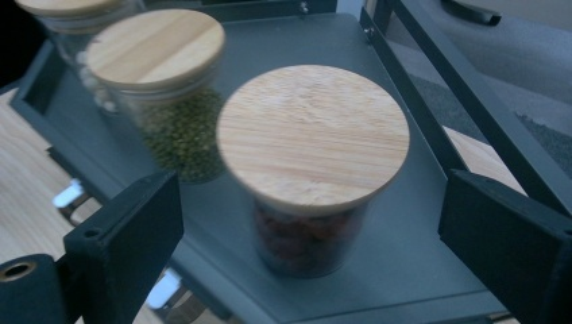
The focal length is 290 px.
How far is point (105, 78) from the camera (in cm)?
12.4
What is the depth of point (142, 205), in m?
0.072
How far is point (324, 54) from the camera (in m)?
0.268
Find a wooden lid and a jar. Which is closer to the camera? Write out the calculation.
Wooden lid: pixel (312, 130), depth ≈ 10.1 cm
Jar: pixel (154, 54), depth ≈ 13.3 cm
Comparison: 10.1 < 13.3
Closer to the camera: wooden lid
